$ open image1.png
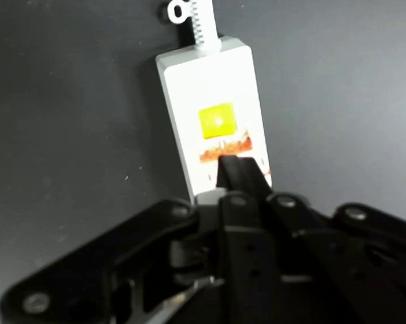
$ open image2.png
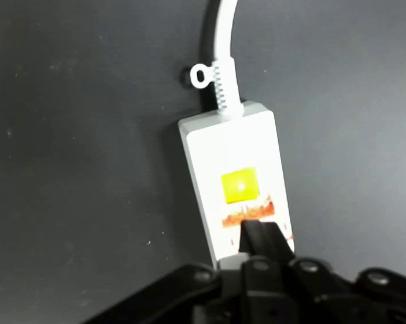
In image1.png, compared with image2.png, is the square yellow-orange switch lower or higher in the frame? Higher.
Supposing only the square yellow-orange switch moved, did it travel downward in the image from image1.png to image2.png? Yes.
